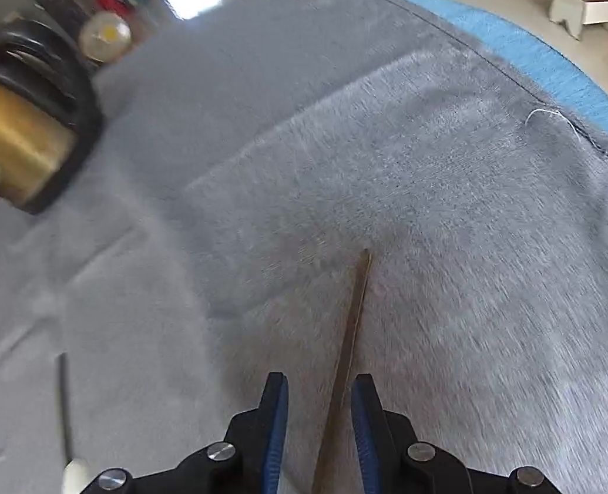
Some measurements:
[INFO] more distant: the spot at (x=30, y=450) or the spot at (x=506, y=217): spot at (x=30, y=450)
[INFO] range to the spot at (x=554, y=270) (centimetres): 14.7
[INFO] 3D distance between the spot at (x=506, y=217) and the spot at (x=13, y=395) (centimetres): 42.2
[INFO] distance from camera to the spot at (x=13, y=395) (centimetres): 24.2
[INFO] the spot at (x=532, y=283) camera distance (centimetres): 14.9
